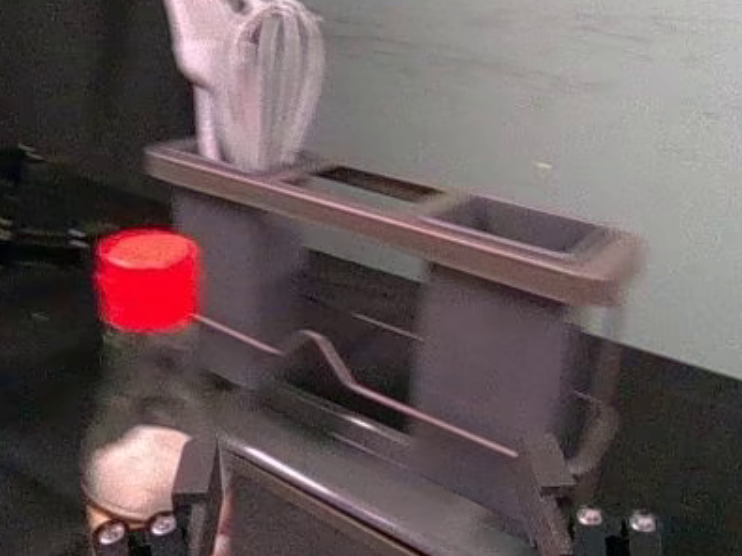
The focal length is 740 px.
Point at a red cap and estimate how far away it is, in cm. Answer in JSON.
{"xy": [145, 269], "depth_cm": 21.7}
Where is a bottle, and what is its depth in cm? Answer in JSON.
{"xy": [151, 402], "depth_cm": 22.9}
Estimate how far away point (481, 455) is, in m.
0.306
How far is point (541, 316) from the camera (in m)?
0.273
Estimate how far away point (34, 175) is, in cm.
48.6
